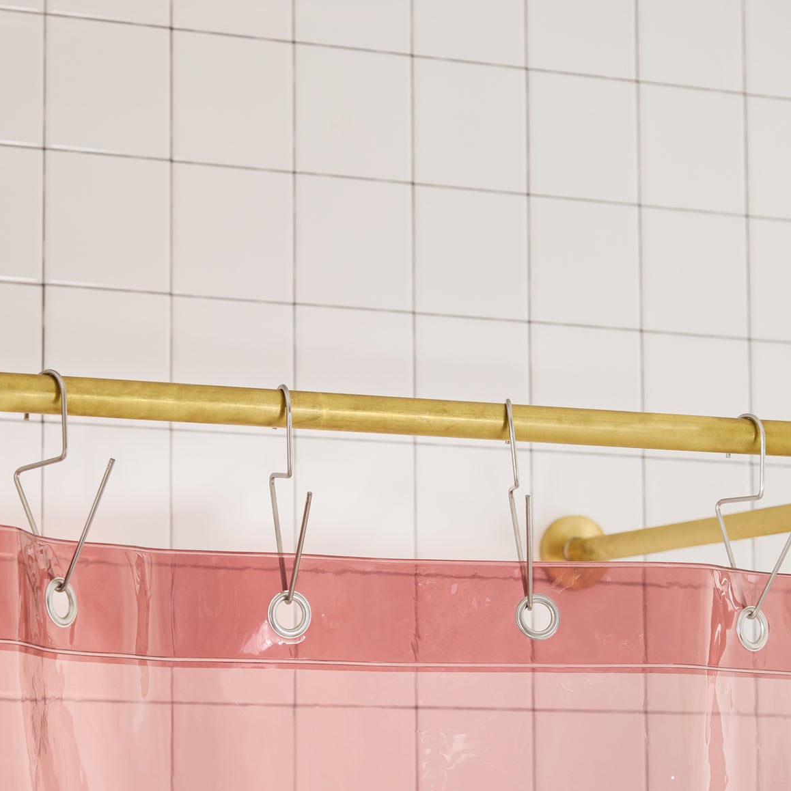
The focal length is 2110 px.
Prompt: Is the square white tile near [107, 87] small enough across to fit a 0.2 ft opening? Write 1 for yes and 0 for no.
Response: 0

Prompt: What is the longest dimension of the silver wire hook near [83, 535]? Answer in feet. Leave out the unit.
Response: 0.4

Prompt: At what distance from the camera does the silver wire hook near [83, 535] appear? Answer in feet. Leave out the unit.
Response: 3.5

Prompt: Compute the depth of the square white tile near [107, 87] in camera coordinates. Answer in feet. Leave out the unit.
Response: 5.2

